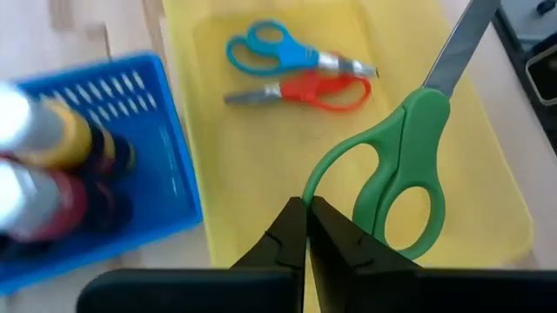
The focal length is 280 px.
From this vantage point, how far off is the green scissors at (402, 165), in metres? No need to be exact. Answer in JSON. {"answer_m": 0.11}
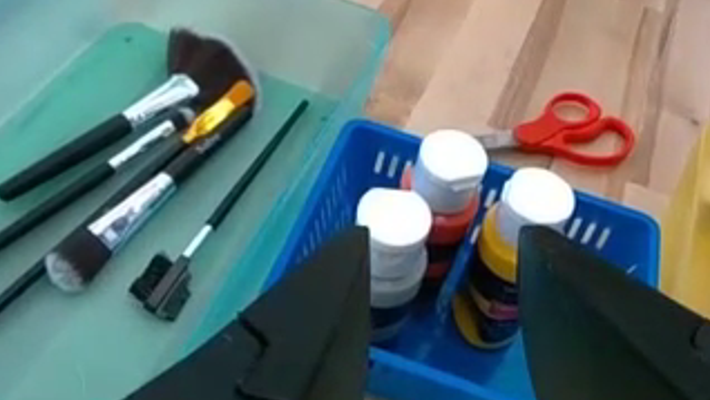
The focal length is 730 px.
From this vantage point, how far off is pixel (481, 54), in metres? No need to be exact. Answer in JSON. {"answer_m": 0.48}
